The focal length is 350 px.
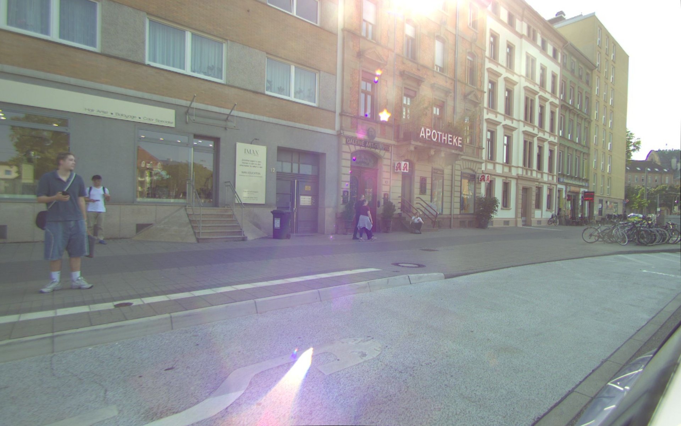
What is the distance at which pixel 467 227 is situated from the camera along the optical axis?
23.0 meters

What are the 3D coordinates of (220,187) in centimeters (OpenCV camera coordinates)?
(-423, -74, 1293)

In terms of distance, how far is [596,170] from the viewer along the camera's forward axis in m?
40.0

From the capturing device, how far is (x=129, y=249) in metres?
8.89

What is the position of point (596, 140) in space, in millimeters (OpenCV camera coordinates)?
(29397, -7428, 39723)

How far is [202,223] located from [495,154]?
71.9ft

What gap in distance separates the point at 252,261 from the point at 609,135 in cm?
5039

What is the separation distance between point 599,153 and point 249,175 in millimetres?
43755

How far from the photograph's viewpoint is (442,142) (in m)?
19.7

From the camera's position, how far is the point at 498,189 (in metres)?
26.1

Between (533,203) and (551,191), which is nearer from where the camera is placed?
(533,203)

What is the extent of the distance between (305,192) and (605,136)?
4362 cm

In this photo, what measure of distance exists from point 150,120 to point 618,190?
55048mm

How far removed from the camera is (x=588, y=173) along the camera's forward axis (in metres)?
38.9

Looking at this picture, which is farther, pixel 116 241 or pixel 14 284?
pixel 116 241

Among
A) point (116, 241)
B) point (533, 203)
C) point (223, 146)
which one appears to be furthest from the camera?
point (533, 203)

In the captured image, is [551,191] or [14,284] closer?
[14,284]

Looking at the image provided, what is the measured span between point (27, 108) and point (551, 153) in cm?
3592

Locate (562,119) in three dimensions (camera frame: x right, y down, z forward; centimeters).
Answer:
(2131, -815, 3322)

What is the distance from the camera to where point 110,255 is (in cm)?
800

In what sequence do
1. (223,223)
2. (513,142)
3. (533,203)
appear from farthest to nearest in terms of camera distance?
(533,203) → (513,142) → (223,223)

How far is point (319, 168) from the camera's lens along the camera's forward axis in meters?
16.3

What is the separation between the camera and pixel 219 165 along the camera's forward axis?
12.8 meters
